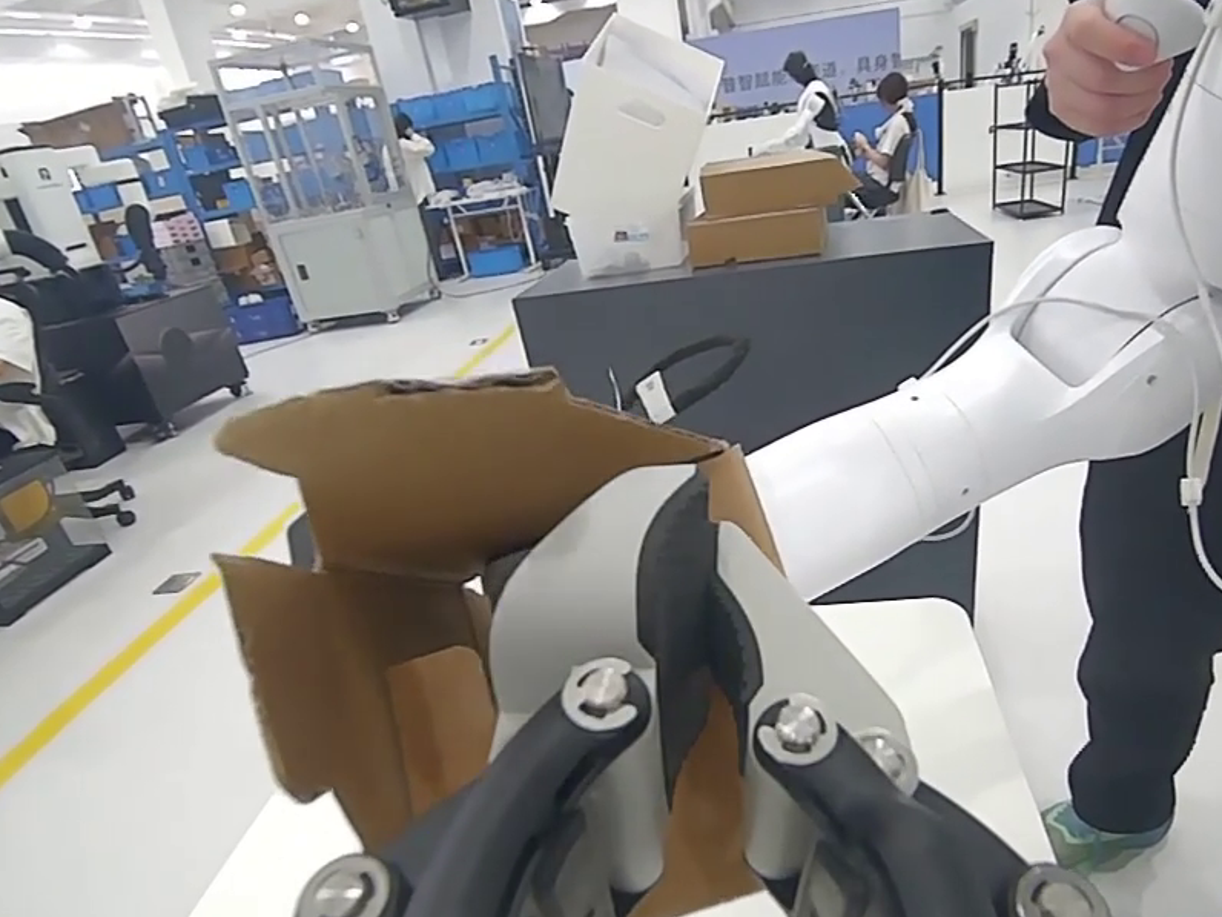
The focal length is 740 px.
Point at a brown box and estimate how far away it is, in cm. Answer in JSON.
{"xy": [768, 203], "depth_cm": 111.8}
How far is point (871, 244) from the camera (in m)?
1.134
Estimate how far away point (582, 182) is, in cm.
115.4
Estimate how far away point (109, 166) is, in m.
3.988
